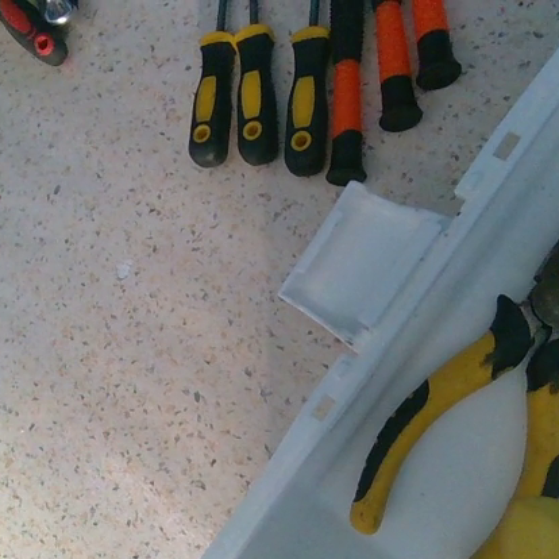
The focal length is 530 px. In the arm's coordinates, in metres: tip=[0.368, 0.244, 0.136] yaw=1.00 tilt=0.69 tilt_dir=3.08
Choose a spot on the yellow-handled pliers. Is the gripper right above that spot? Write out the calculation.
Yellow-handled pliers: pixel (458, 380)
Spot straight below the gripper: (313, 479)
Error right in the picture ≈ 0.039 m
Error up in the picture ≈ 0.028 m
Picture right, in the arm's axes = (cos(yaw), sin(yaw)) = (cos(1.00), sin(1.00)) = (0.540, 0.841)
Picture up, in the arm's axes = (-sin(yaw), cos(yaw)) = (-0.841, 0.540)
Move = error right × picture right + error up × picture up = 0.039 × (0.540, 0.841) + 0.028 × (-0.841, 0.540) = (-0.002, 0.048) m
New position = tip + move = (0.368, 0.244) + (-0.002, 0.048) = (0.366, 0.292) m
Distance to move = √((-0.002)² + 0.048²) = 0.048 m
Lined up (within 0.02 m)? 0.048 ≥ 0.02, so no
